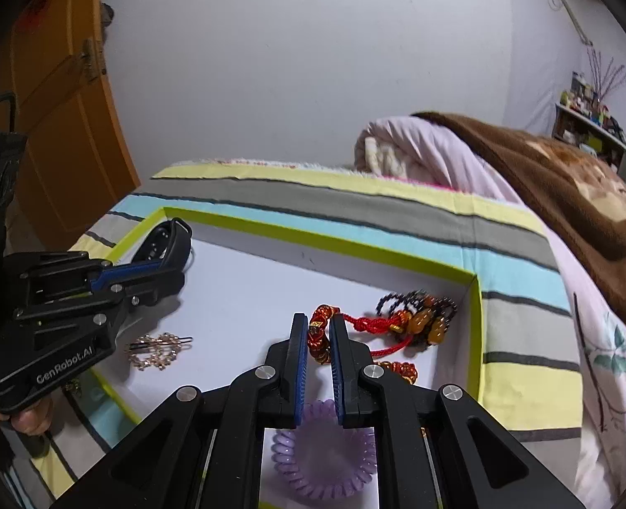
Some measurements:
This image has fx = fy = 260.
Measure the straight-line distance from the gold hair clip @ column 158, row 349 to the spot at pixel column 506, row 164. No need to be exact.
0.56m

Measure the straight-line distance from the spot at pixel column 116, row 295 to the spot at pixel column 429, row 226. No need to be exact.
0.24m

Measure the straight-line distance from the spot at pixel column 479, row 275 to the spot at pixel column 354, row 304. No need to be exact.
0.10m

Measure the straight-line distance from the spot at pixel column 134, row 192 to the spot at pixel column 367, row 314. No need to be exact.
0.40m

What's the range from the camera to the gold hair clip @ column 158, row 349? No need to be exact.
0.14m

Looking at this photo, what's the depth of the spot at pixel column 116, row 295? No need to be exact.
0.10m

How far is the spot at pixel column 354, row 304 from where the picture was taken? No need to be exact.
0.16m

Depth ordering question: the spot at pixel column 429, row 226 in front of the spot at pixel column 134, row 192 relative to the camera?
Yes

